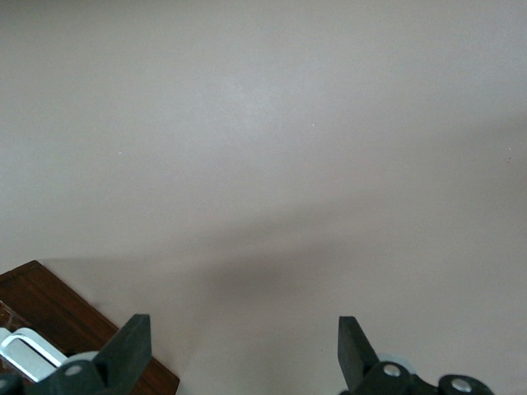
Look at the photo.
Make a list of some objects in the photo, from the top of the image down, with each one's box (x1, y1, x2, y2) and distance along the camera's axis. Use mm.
1. dark brown wooden box: [0, 261, 180, 395]; 509 mm
2. silver metal object: [1, 328, 67, 367]; 437 mm
3. silver metal object: [0, 328, 56, 382]; 420 mm

